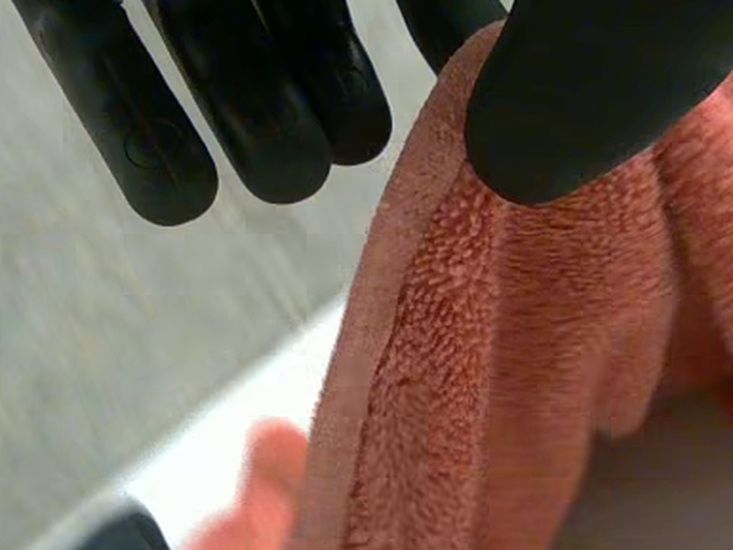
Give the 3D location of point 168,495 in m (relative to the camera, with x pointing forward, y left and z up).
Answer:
(0.561, 0.145, -0.161)

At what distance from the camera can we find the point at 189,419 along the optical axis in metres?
0.667

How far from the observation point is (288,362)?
659 millimetres

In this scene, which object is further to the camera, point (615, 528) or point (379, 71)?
point (379, 71)

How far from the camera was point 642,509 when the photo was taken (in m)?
0.305

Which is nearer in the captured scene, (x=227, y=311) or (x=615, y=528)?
(x=615, y=528)

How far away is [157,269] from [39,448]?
170 mm

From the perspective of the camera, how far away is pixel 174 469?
59.7cm

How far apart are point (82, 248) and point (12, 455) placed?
17.2 cm

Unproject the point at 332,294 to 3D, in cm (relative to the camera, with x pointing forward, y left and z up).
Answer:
(72.5, 3.3, -1.7)

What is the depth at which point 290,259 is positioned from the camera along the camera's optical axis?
2.306 ft

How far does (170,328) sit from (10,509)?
0.185 meters

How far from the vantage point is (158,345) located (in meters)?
0.653

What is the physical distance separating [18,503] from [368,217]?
388 mm

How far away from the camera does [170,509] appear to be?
0.540m

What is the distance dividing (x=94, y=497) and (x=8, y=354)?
0.139 metres

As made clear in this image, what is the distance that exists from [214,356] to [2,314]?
0.177 meters

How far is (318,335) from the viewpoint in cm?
67.3

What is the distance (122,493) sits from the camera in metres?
0.617

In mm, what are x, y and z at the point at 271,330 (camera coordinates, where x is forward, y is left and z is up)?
(699, 88, -50)
